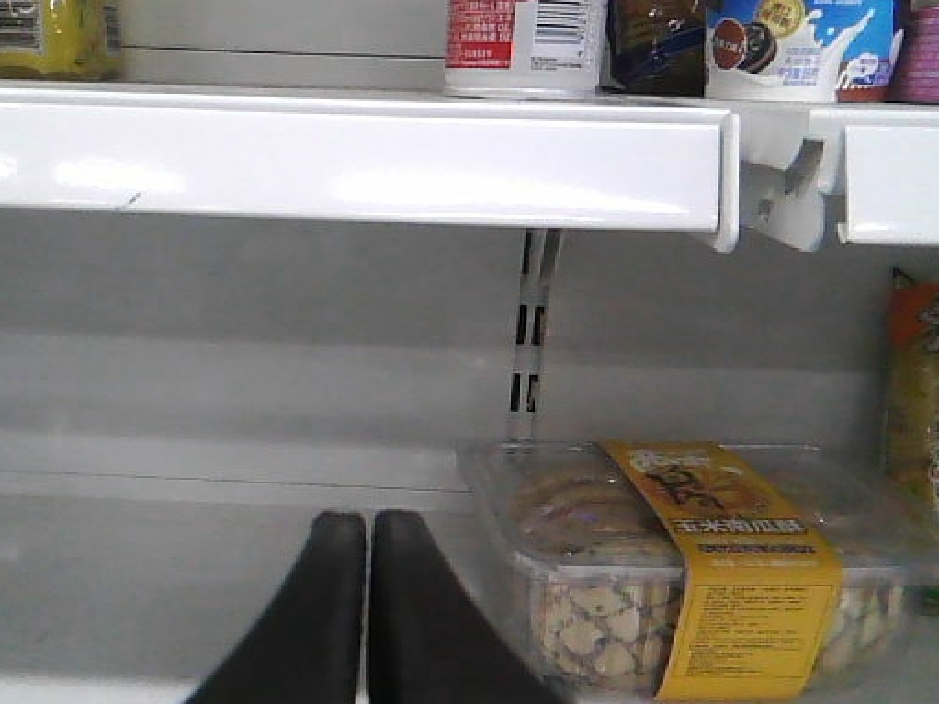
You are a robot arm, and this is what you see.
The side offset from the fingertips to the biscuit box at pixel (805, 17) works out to 15.5cm right.
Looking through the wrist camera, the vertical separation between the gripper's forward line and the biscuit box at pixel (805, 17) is 6.5cm up.
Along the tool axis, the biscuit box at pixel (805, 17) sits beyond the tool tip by 23.8cm.
